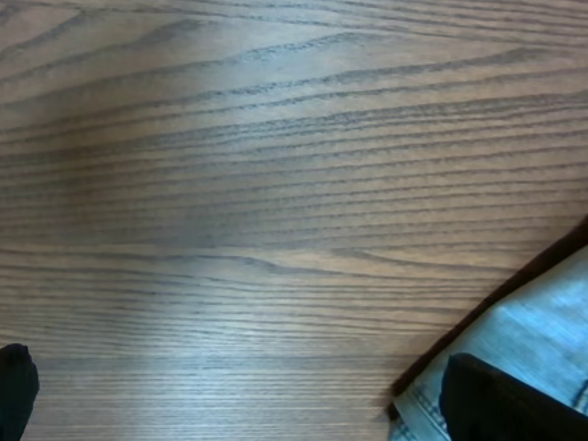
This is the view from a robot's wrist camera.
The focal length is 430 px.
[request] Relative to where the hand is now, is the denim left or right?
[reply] Right.
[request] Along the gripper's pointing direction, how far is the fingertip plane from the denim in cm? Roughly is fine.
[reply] 13 cm.
